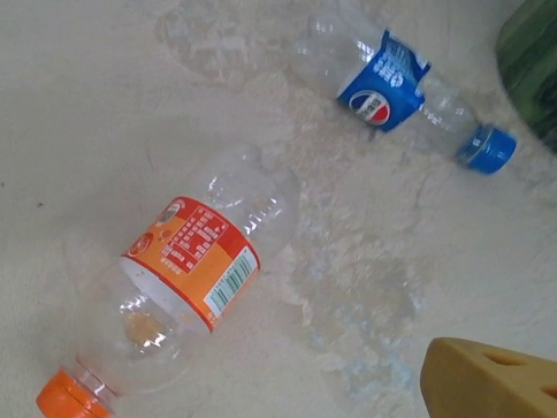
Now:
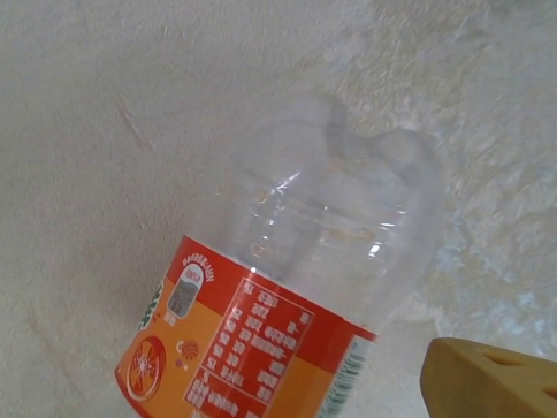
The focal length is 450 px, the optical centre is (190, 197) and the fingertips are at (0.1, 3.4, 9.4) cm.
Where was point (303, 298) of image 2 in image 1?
[225, 218]
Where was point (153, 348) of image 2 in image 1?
[147, 237]
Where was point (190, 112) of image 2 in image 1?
[184, 160]
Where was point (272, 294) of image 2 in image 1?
[211, 213]
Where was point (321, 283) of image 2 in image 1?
[234, 215]
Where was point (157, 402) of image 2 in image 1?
[144, 254]
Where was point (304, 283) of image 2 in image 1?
[227, 213]
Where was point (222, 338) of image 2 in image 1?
[183, 229]
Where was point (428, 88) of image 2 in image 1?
[317, 180]
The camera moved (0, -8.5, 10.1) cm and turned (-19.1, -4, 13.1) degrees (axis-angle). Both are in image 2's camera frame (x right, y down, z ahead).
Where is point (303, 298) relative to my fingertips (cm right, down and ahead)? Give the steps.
Same point in image 1: (225, 218)
Lens distortion: small
Without the rotation = (225, 218) rotated by (19.1, 4, -13.1) degrees = (245, 52)
Parallax in y = 52 - 298 = -246 px
Pixels from centre = 52 - 197 = -145 px
Depth = (focal length * move down - pixels from centre * move ahead) / parallax = (450 * (-8.5) - (-145) * 10.1) / (-246) = (-3825 - (-1464.5)) / (-246) = -2360.5 / (-246) = 9.6 cm
Right of the camera = (x - centre x) * depth / focal length = (303 - 190) * 9.6 / 450 = 2.4 cm
Down from the camera = (y - centre y) * depth / focal length = (298 - 197) * 9.6 / 450 = 2.2 cm
Offset = (right, down, depth) - fingertips = (2.4, 2.2, 9.6) - (0.1, 3.4, 9.4) = (2.3, -1.2, 0.2) cm
If I closed now, would that point be between the fingertips? maybe
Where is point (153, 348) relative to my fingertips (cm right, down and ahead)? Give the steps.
Same point in image 1: (147, 237)
Lens distortion: small
Without the rotation = (147, 237) rotated by (19.1, 4, -13.1) degrees = (171, 91)
Parallax in y = 91 - 348 = -257 px
Pixels from centre = 91 - 197 = -106 px
Depth = (focal length * move down - pixels from centre * move ahead) / parallax = (450 * (-8.5) - (-106) * 10.1) / (-257) = (-3825 - (-1070.6)) / (-257) = -2754.4 / (-257) = 10.7 cm
Right of the camera = (x - centre x) * depth / focal length = (153 - 190) * 10.7 / 450 = -0.9 cm
Down from the camera = (y - centre y) * depth / focal length = (348 - 197) * 10.7 / 450 = 3.6 cm
Offset = (right, down, depth) - fingertips = (-0.9, 3.6, 10.7) - (0.1, 3.4, 9.4) = (-1.0, 0.2, 1.3) cm
If I closed now, would that point be between the fingertips? maybe
